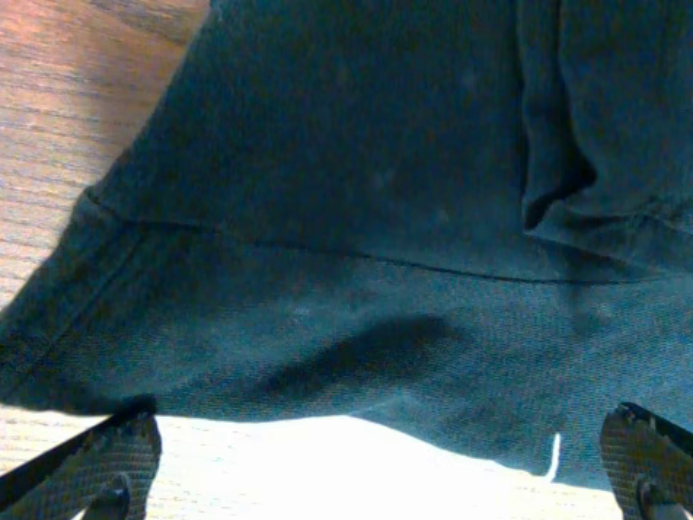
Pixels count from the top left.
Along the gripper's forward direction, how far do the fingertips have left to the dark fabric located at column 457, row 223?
About 33 millimeters.

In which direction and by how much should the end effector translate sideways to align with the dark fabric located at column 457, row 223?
For the dark fabric located at column 457, row 223: 19 millimeters right.

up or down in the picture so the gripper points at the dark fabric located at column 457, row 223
That's a move up.

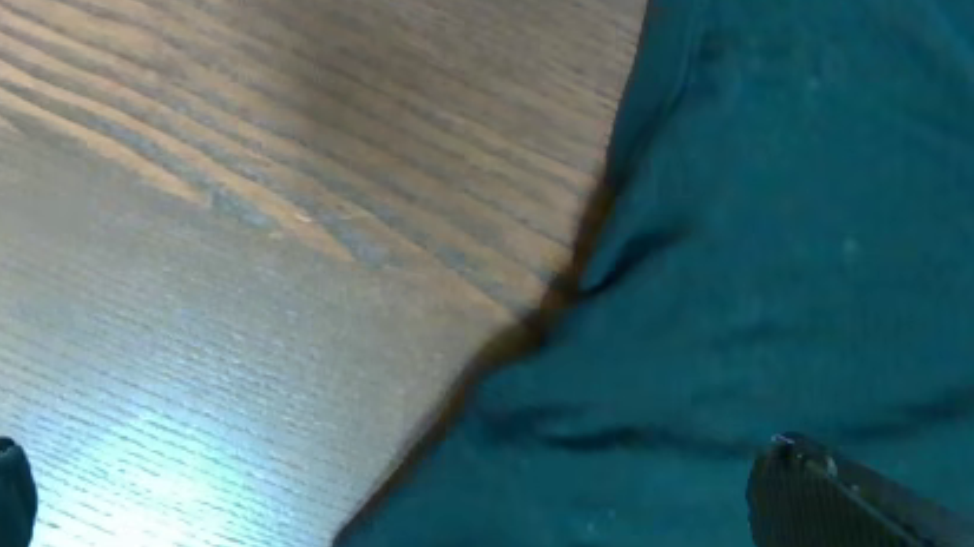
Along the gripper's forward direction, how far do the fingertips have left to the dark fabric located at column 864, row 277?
About 210 millimeters.

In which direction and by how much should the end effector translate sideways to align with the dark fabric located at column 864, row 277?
For the dark fabric located at column 864, row 277: 202 millimeters right.

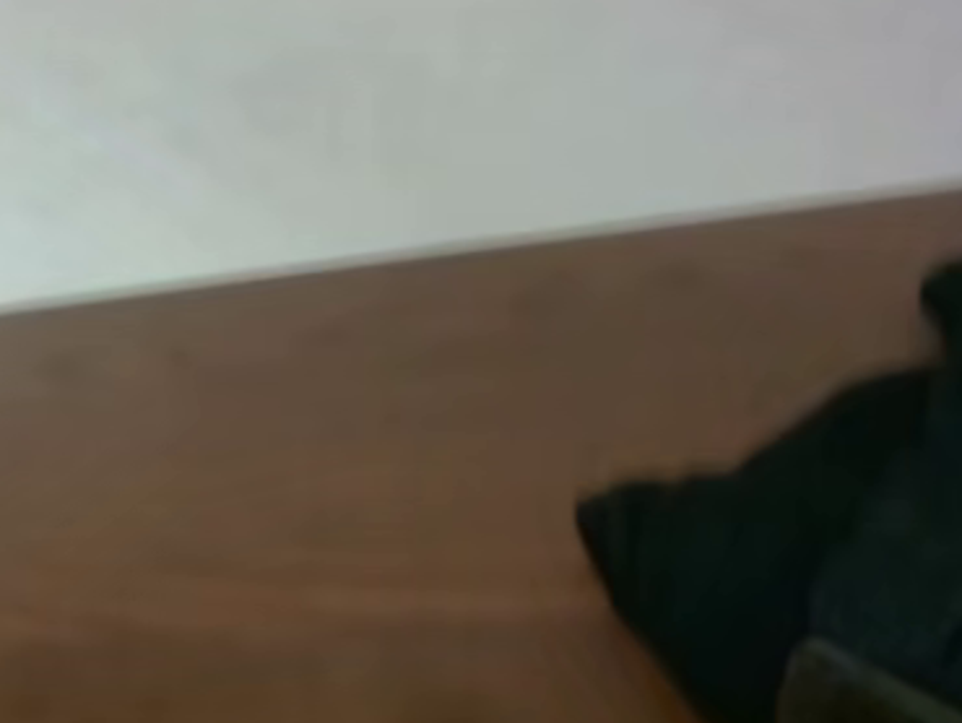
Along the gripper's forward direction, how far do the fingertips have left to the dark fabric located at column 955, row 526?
About 187 millimeters.

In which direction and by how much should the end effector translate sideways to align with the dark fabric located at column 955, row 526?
For the dark fabric located at column 955, row 526: 216 millimeters right.

